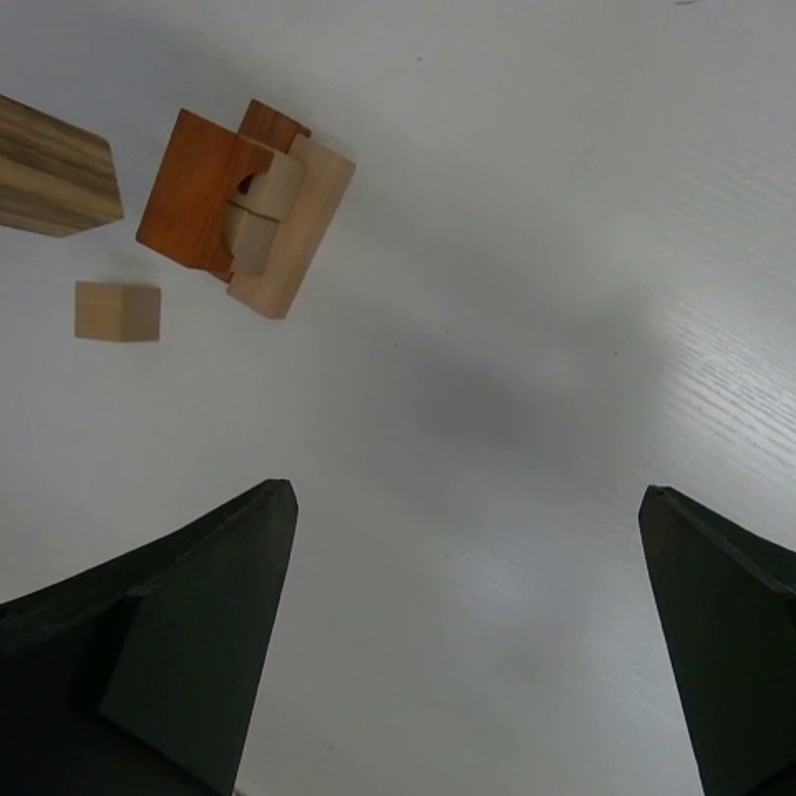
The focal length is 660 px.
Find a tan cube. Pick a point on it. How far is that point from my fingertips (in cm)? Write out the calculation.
Where the fingertips would meet: pixel (462, 501), depth ≈ 14.9 cm
Tan cube: pixel (118, 314), depth ≈ 33.5 cm
Ahead = object depth − fingertip depth = 33.5 − 14.9 = 18.6 cm
Right of the fingertips ≈ -18.2 cm
Down from the fingertips ≈ -6.9 cm
Distance = √(ahead² + right² + down²) = √(18.6² + (-18.2)² + (-6.9)²) = 26.9 cm
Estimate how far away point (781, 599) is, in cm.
8.2
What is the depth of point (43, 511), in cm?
39.5
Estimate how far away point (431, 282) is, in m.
0.33
